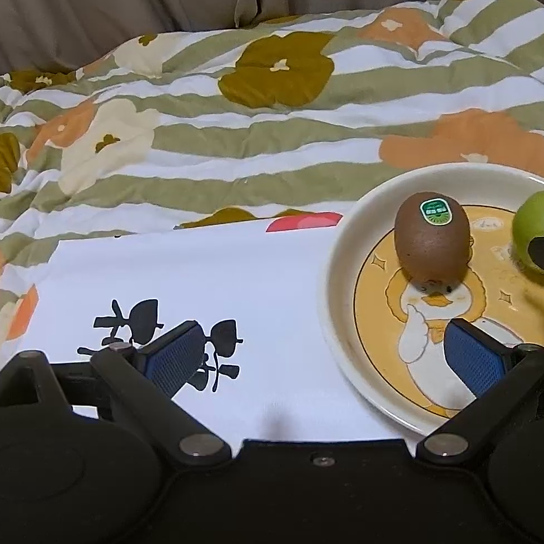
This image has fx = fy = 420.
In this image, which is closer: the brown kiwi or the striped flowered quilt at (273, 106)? The brown kiwi, I think.
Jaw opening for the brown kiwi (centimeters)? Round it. Just about 5 cm.
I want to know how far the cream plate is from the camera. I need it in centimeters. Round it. It's about 24 cm away.
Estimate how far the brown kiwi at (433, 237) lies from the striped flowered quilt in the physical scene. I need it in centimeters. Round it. roughly 61 cm
